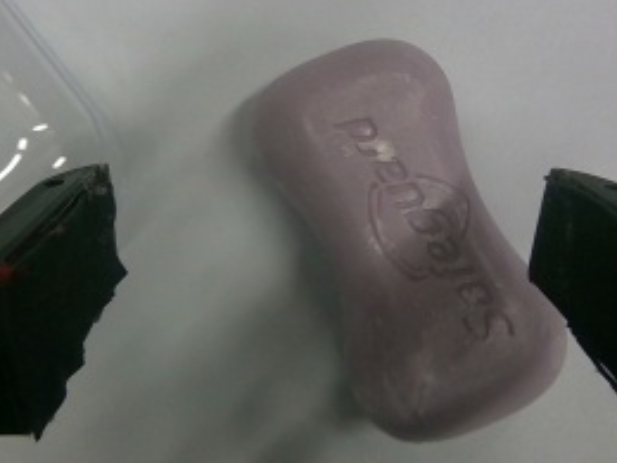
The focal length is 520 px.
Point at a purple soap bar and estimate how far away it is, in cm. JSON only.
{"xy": [454, 328], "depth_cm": 10.9}
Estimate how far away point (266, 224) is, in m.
0.145
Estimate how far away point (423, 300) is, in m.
0.110
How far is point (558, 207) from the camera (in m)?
0.088
